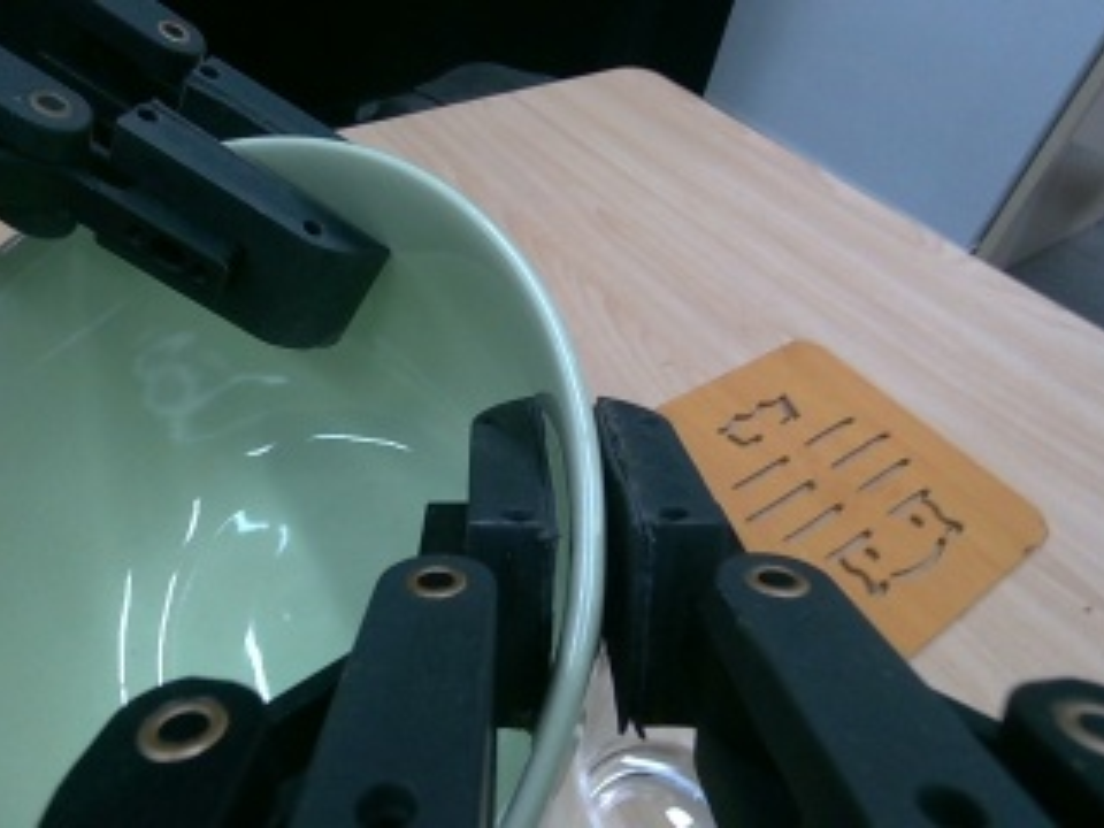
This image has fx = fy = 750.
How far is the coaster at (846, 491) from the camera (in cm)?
30.3
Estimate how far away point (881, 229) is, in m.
0.478
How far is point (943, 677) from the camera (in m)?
0.267
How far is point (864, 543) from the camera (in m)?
0.301
